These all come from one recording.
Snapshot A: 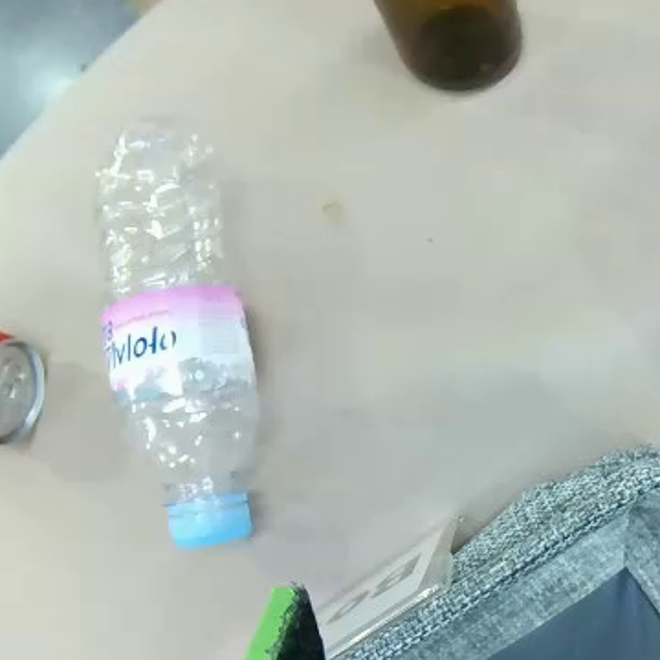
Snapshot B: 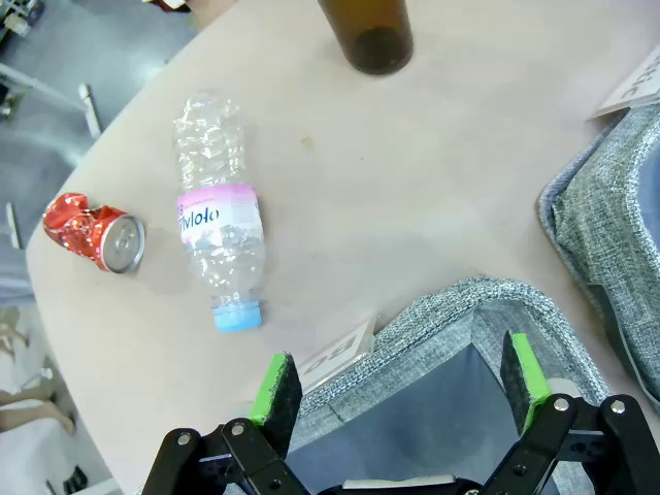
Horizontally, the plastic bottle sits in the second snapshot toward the left.
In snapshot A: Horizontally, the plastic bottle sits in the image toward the left.
